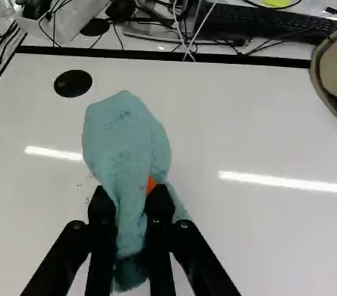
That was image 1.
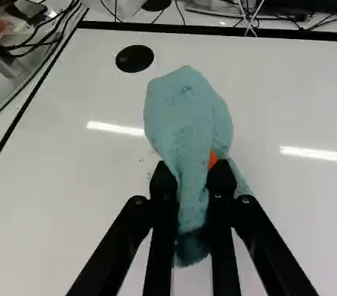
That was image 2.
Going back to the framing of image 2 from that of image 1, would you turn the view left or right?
Left.
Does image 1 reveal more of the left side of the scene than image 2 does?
No.
